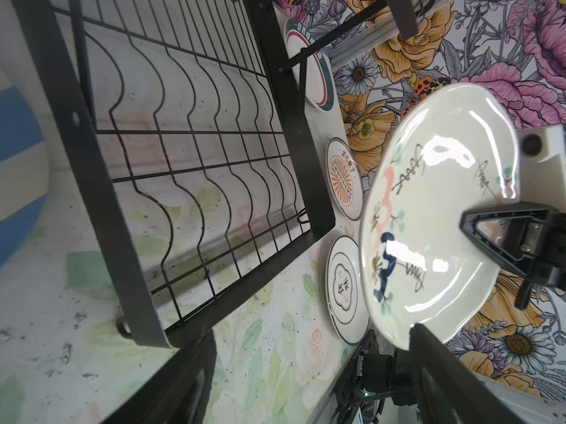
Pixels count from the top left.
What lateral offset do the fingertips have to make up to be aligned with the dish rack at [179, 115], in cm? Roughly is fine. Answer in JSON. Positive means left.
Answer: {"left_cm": 15}
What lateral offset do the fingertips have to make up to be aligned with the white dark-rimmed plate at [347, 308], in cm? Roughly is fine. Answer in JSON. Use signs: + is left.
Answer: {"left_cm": -7}
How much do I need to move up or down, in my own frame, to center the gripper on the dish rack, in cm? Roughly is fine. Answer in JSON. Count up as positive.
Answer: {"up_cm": 5}
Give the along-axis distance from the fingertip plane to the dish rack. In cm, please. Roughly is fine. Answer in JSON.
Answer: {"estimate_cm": 22}
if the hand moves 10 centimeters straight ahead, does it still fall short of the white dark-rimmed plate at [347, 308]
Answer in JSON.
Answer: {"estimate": true}
